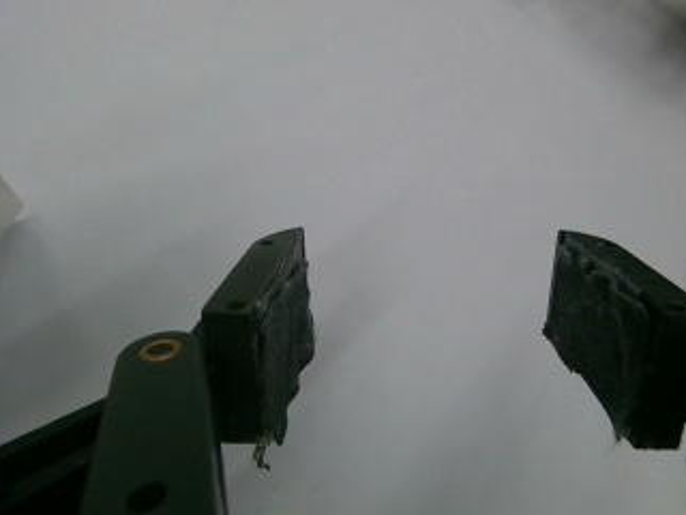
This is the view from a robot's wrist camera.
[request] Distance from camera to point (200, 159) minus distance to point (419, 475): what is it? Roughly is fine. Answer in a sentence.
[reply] It's 32 mm farther away.
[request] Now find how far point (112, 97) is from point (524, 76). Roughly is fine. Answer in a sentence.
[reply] I get 193 mm.
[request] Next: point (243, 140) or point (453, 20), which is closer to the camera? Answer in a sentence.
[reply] Point (243, 140) is closest.
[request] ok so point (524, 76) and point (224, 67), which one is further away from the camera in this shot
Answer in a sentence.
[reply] Point (524, 76) is more distant.
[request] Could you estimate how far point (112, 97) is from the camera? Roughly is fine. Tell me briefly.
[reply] 164 mm or so.
